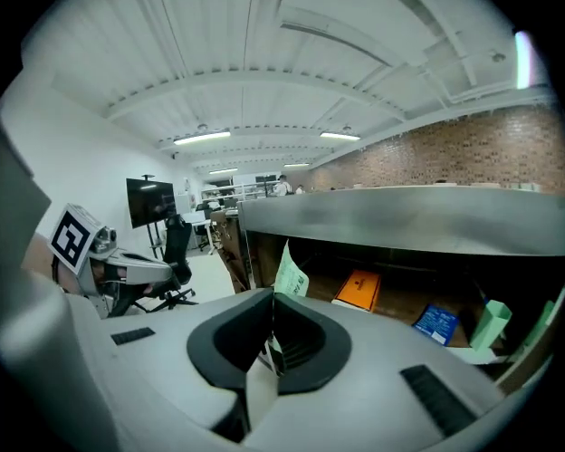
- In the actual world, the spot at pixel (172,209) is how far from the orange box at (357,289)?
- 312.9 cm
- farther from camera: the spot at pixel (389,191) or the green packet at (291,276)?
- the spot at pixel (389,191)
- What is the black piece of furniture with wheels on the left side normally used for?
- Sitting on
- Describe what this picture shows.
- A wide-angle view from a gripper in a bright room with a brick wall shows a low shelf holding an orange box, a blue pack and light green items, with a screen on a stand and a black chair to the left.
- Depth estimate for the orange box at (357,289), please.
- 29.3 cm
